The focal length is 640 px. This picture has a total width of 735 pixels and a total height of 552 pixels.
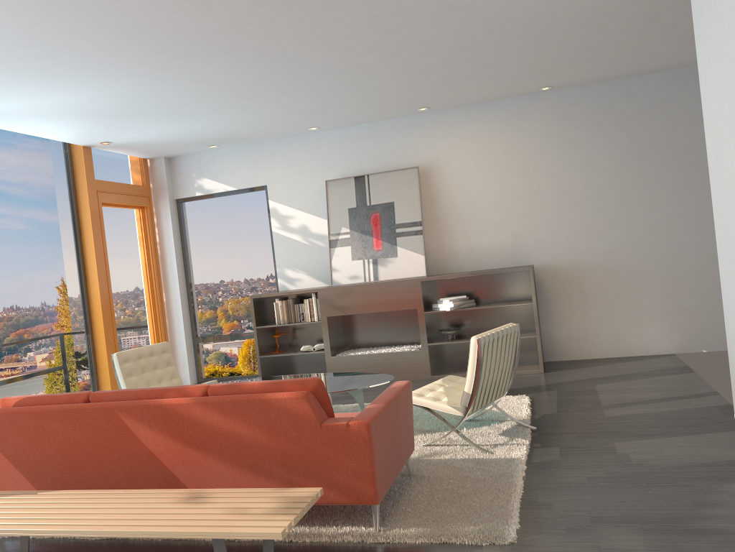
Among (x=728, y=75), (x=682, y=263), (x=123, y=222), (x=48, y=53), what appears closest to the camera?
(x=728, y=75)

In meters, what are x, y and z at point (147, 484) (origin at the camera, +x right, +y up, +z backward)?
(-1.23, -1.19, -3.55)

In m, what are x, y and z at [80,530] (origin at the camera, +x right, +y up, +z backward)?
(-1.30, -1.17, -2.87)

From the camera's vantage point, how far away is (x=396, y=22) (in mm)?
4714

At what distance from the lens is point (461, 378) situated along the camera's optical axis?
5.11m

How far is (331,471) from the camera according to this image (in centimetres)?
323

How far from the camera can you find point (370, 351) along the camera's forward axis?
7.44 meters

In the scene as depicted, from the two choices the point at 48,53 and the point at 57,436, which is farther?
the point at 48,53

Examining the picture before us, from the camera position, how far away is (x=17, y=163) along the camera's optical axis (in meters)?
6.79

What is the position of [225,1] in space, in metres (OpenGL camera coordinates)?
(-0.90, 1.70, -4.02)

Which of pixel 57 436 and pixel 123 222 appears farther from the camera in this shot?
pixel 123 222

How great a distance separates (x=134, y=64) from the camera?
4.97 m

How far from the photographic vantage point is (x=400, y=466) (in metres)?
3.68

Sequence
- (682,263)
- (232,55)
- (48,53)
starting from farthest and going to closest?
(682,263) > (232,55) > (48,53)

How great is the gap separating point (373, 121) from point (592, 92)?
2.60 metres

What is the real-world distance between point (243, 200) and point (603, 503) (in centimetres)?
639

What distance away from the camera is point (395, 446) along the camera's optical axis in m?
3.58

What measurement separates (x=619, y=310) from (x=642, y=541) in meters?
4.74

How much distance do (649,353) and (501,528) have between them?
484 cm

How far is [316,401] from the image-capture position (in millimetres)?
3227

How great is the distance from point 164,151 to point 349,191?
2.53 metres

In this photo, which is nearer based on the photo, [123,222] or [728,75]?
[728,75]

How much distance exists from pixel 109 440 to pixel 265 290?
510 centimetres
